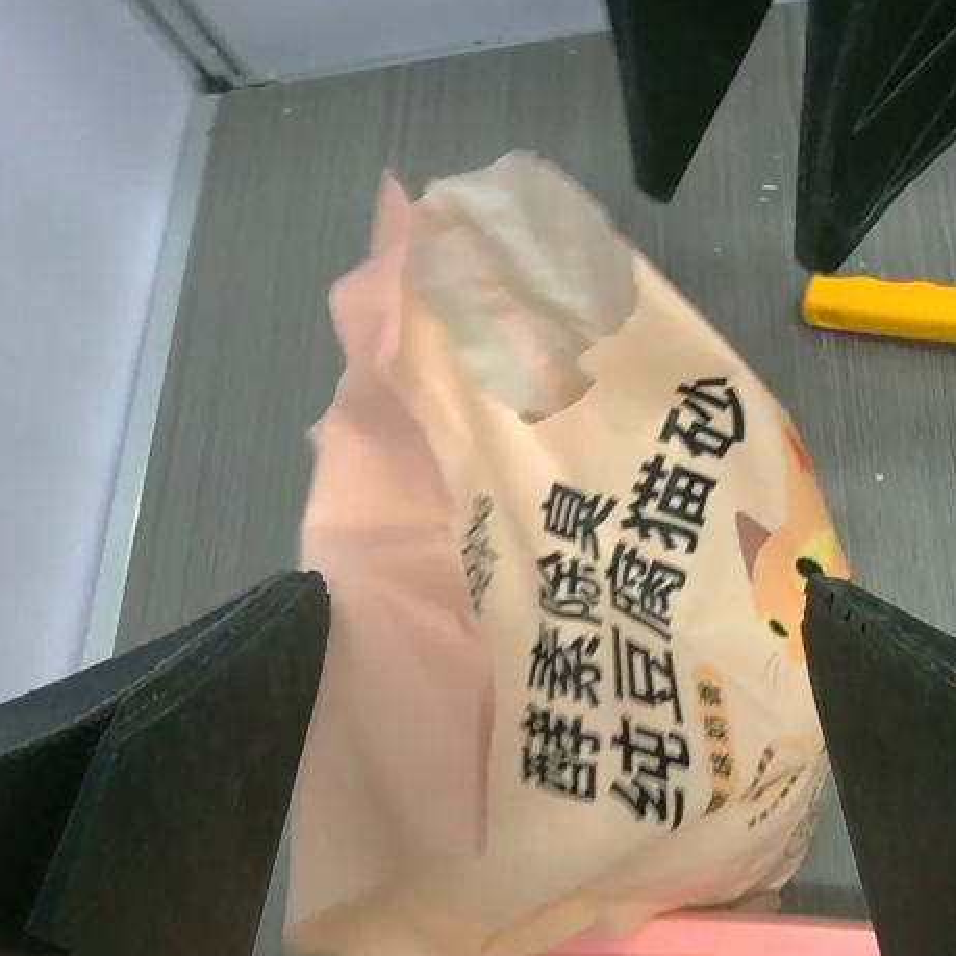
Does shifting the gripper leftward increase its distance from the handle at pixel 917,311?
Yep.
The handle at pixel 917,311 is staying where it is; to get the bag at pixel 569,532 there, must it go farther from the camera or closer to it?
Farther.
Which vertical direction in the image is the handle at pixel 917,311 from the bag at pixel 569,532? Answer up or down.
Up.
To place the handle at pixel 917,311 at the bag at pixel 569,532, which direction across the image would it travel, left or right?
Left.
